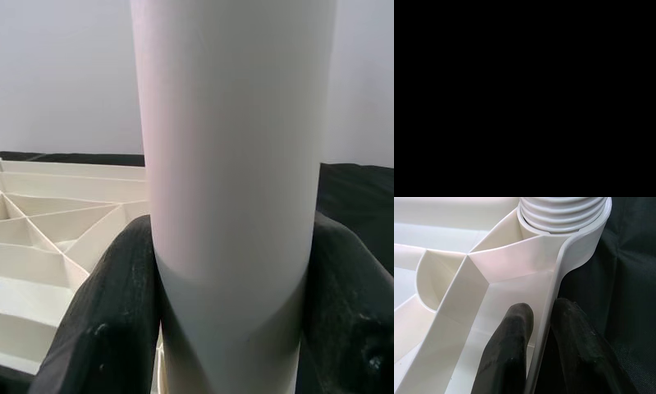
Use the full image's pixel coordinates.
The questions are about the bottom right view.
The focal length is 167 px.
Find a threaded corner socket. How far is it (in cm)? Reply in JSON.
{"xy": [564, 213], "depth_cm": 8.9}
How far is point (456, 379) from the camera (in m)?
0.121
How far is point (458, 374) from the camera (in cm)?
12.2
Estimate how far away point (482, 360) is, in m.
0.061
